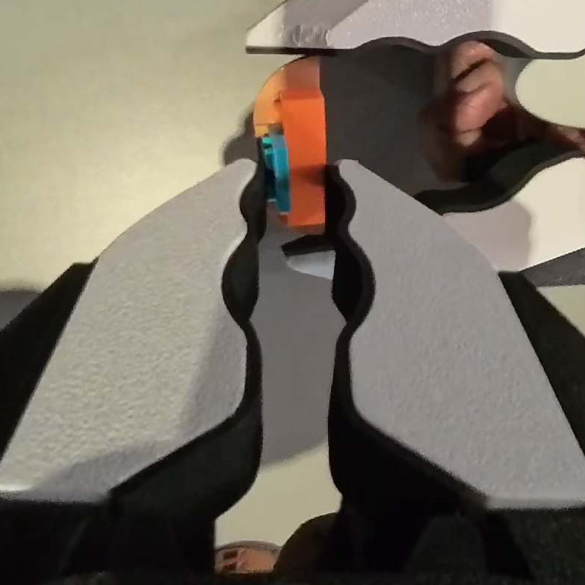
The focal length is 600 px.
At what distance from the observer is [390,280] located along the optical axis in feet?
0.307

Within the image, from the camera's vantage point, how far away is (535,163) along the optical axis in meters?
0.152

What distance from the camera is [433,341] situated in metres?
0.084

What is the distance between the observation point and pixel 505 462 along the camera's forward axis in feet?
0.232

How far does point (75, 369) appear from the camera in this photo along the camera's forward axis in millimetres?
80

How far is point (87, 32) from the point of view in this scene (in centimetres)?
24.0

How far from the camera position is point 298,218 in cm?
14.6

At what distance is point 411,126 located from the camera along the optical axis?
257 mm

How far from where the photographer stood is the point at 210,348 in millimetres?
83
